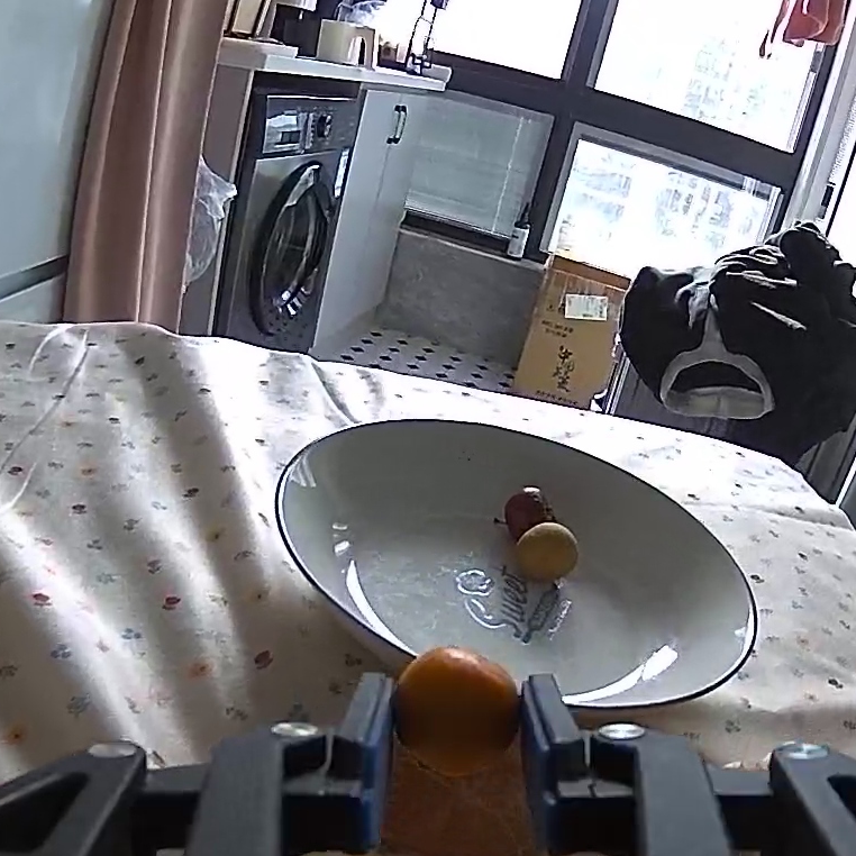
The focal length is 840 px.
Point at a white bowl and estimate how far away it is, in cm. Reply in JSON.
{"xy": [392, 509], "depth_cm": 38.6}
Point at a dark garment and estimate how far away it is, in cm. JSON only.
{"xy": [780, 301], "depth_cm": 121.8}
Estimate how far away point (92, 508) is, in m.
0.350
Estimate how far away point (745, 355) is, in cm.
124.3
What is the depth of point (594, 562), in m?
0.399
